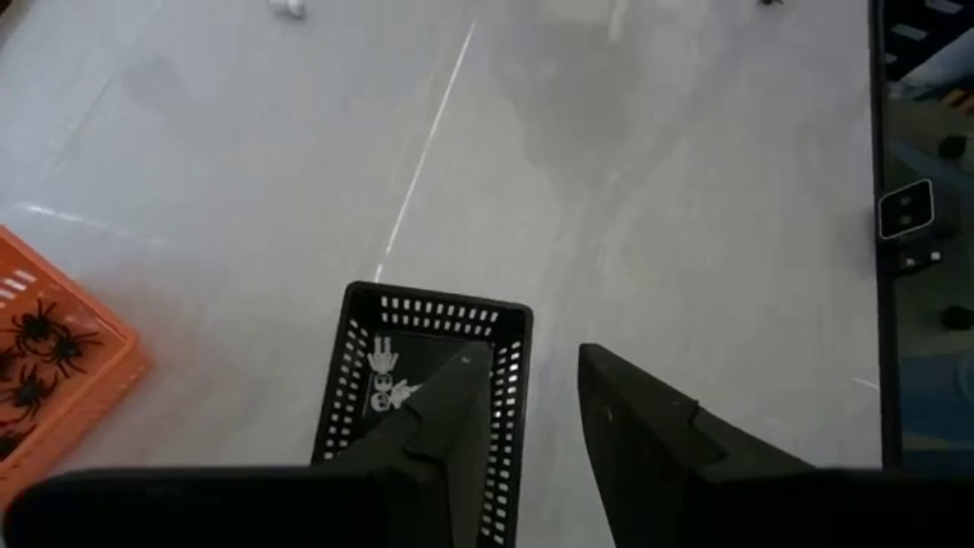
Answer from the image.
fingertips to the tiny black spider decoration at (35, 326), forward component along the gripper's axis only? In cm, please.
17.3
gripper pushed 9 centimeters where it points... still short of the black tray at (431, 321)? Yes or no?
Yes.
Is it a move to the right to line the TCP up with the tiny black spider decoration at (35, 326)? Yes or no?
No.
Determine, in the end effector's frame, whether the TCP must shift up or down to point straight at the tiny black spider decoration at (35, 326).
down
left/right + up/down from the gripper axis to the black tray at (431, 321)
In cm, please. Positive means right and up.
(-5.0, -8.1)
